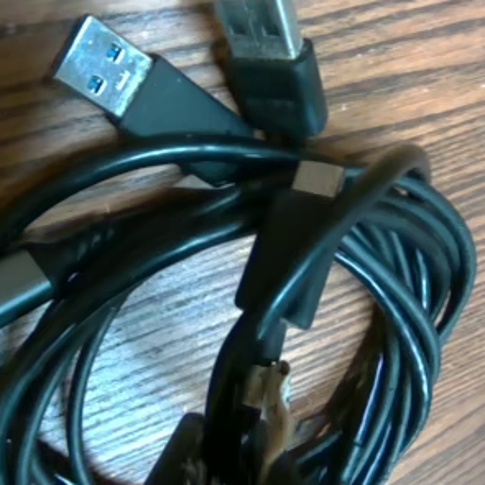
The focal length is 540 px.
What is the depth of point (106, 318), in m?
0.106
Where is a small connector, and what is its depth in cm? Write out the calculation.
Pixel: (273, 66)
Opposite edges: (225, 68), (312, 51)
Size in the image = sqrt((312 - 225)**2 + (68 - 51)**2) = 89 px
Actual size ~ 1.6 cm
Distance = focal length * actual size / size in the image = 540 * 1.6 / 89 = 9.7 cm
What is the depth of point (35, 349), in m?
0.101
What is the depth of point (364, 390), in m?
0.155
